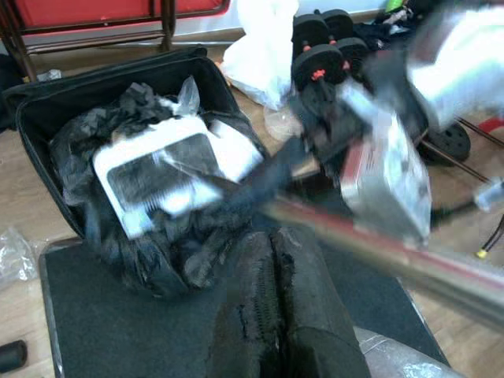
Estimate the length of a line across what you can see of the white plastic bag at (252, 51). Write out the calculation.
Actual size ~ 21.8 cm
Edges: (227, 49), (291, 55)
Size in the image = sqrt((291 - 227)**2 + (55 - 49)**2) = 64 px
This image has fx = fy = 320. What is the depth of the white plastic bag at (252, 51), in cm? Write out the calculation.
Distance = focal length * actual size / size in the image = 320 * 21.8 / 64 = 109.0 cm
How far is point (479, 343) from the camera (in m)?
0.99
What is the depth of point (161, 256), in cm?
69.1
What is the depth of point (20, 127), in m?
0.63
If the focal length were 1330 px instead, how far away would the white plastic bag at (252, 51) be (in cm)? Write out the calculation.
Distance = focal length * actual size / size in the image = 1330 * 21.8 / 64 = 453.0 cm
